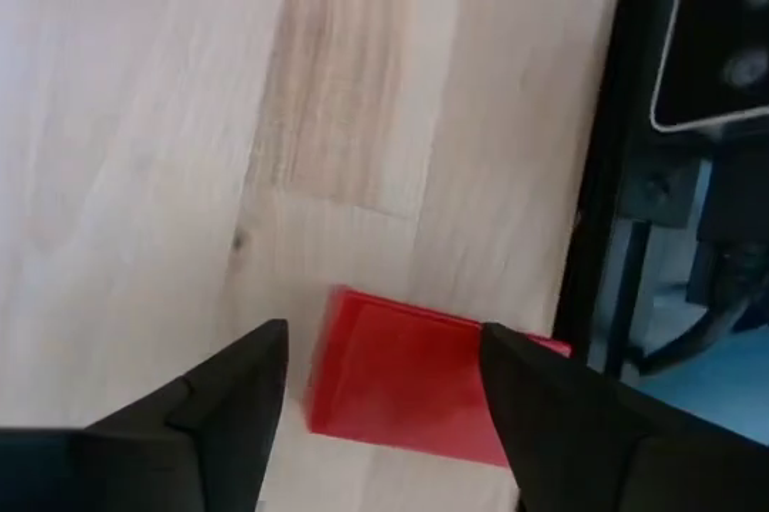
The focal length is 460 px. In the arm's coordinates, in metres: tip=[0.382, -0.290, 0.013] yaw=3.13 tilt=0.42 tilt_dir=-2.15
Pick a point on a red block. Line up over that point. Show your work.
Red block: pixel (427, 383)
Where the gripper would land: (381, 340)
Error right in the picture ≈ 0.010 m
Error up in the picture ≈ -0.009 m
Picture right, in the arm's axes = (cos(yaw), sin(yaw)) = (cos(3.13), sin(3.13)) = (-1.000, 0.012)
Picture up, in the arm's axes = (-sin(yaw), cos(yaw)) = (-0.012, -1.000)
Move = error right × picture right + error up × picture up = 0.010 × (-1.000, 0.012) + (-0.009) × (-0.012, -1.000) = (-0.010, 0.009) m
Goal = tip + move = (0.382, -0.290) + (-0.010, 0.009) = (0.372, -0.281) m
Length of the move = √((-0.010)² + 0.009²) = 0.013 m
Lined up before the move (within 0.02 m)? 0.013 < 0.02, so yes
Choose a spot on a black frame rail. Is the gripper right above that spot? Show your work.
Black frame rail: pixel (598, 214)
Where the gripper would land: (381, 340)
Error right in the picture ≈ 0.069 m
Error up in the picture ≈ 0.033 m
Picture right, in the arm's axes = (cos(yaw), sin(yaw)) = (cos(3.13), sin(3.13)) = (-1.000, 0.012)
Picture up, in the arm's axes = (-sin(yaw), cos(yaw)) = (-0.012, -1.000)
Move = error right × picture right + error up × picture up = 0.069 × (-1.000, 0.012) + 0.033 × (-0.012, -1.000) = (-0.069, -0.032) m
Goal = tip + move = (0.382, -0.290) + (-0.069, -0.032) = (0.313, -0.322) m
Length of the move = √((-0.069)² + (-0.032)²) = 0.076 m
Lined up (within 0.02 m)? 0.076 ≥ 0.02, so no
